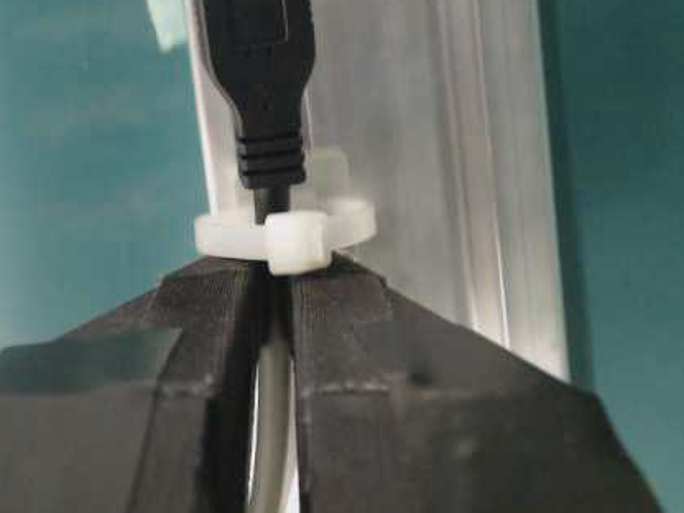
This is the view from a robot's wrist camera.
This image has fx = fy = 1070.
Let me know the depth of pixel 683,497. Reply in plain English.
Seen from the camera, pixel 683,497 lies at a depth of 22.5 cm.
Report the depth value at pixel 79,255. Reply in plain English.
The distance between the lens and pixel 79,255 is 21.4 cm.
Where along the depth axis is pixel 219,23, counting from the camera? Reply in plain English.
The distance from the camera to pixel 219,23 is 14.5 cm.
Estimate how far from the lens pixel 589,33 is. Reply in plain English.
As far as I can tell, pixel 589,33 is 20.9 cm from the camera.
